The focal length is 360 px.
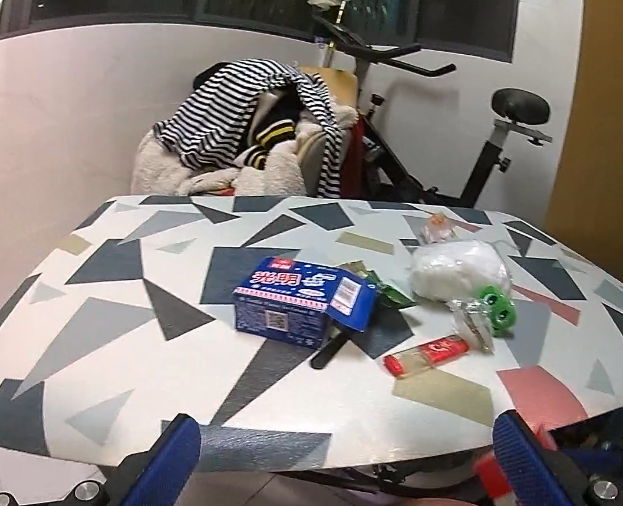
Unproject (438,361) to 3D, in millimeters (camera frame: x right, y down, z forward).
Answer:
(109, 92, 288)

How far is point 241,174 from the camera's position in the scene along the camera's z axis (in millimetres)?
927

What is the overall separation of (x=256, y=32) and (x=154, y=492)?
1.575 metres

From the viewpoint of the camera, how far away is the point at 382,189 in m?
1.348

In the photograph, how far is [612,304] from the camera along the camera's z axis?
0.404 metres

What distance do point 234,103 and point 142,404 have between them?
2.919 ft

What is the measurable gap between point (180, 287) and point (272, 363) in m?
0.162

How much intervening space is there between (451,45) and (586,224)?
1077 millimetres

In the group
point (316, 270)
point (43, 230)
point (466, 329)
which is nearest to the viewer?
point (466, 329)

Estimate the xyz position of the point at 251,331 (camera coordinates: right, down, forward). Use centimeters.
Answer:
(-5.4, 6.8, 31.5)

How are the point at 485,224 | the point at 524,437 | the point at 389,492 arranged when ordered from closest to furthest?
the point at 524,437 < the point at 389,492 < the point at 485,224

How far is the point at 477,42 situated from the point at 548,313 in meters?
1.380

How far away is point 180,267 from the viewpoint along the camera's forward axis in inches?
16.85

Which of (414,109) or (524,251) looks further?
(414,109)

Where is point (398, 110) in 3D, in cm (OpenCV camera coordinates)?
(36.4, -64.1, 148.9)

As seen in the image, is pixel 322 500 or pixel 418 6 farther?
pixel 418 6

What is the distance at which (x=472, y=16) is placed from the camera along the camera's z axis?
1.215 meters

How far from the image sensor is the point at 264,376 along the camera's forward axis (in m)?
0.268

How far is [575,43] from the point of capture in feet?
3.021

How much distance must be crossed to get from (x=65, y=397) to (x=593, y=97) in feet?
3.331

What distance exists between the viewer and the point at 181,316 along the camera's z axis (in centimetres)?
33.3

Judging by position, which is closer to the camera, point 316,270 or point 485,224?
point 316,270

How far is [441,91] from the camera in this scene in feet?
4.408
